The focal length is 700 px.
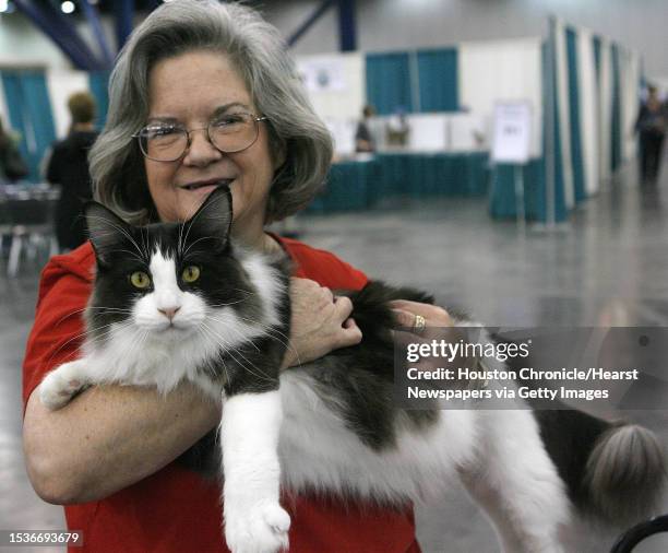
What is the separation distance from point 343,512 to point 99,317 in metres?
0.53

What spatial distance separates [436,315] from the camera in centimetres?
135

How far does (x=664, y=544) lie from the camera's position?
2180 millimetres

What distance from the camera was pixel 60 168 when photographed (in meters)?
5.48

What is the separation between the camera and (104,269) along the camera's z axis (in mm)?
1056

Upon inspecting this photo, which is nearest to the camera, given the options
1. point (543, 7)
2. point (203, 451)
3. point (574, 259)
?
point (203, 451)

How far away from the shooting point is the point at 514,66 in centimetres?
1248

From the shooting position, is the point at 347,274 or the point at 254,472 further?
the point at 347,274

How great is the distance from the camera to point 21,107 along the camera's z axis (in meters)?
14.2

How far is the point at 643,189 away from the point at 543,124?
4769 mm

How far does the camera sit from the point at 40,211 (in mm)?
7453

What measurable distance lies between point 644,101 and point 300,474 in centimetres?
1467

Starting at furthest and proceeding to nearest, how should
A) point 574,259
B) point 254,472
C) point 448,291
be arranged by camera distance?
point 574,259
point 448,291
point 254,472

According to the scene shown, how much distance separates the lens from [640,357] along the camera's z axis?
1.09 metres

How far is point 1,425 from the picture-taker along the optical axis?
370 cm

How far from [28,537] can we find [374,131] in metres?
12.3

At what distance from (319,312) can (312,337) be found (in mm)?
49

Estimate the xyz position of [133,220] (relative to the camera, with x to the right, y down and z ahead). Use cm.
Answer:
(-41, -12, 143)

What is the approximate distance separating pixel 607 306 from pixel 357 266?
2.52m

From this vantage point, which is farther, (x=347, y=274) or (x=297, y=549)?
(x=347, y=274)

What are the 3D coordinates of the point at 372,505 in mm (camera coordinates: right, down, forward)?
(69, 405, 1234)

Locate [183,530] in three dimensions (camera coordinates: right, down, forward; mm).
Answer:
(-248, 420, 1153)

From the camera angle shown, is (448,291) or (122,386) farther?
(448,291)
